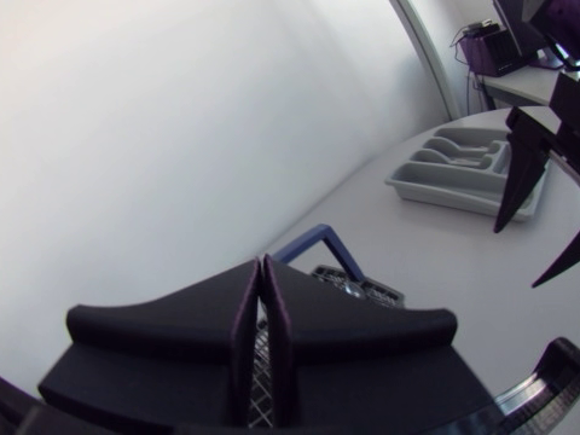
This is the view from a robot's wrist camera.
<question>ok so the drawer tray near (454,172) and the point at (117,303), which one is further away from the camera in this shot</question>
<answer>the point at (117,303)</answer>
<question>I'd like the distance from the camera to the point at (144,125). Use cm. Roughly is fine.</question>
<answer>58 centimetres</answer>
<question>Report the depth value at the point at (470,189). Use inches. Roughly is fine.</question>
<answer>19 inches</answer>
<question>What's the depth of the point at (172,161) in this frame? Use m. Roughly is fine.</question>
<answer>0.63 metres</answer>
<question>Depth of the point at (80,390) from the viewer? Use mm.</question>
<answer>26 millimetres</answer>
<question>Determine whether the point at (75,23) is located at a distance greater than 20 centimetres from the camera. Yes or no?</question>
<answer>yes</answer>
